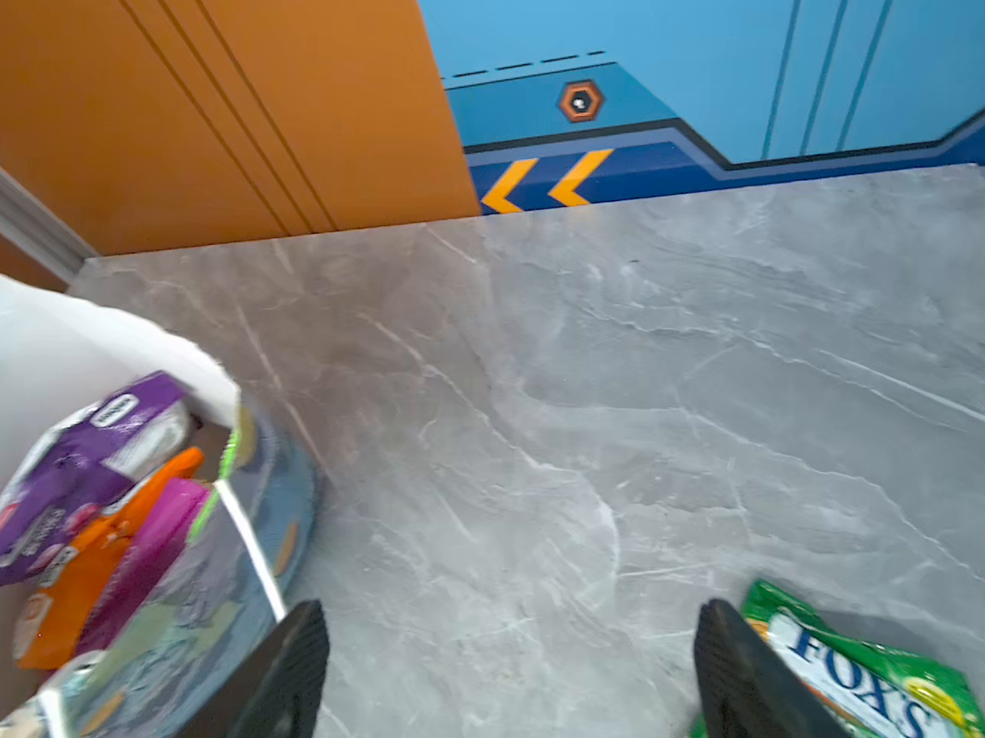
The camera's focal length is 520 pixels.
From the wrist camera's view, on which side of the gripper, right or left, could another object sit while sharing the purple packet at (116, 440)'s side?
Left.
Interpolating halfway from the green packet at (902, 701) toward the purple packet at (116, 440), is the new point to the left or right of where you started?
Left.
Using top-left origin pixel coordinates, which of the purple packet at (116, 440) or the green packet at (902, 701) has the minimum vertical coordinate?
The purple packet.
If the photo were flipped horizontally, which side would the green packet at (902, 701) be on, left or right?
Left.
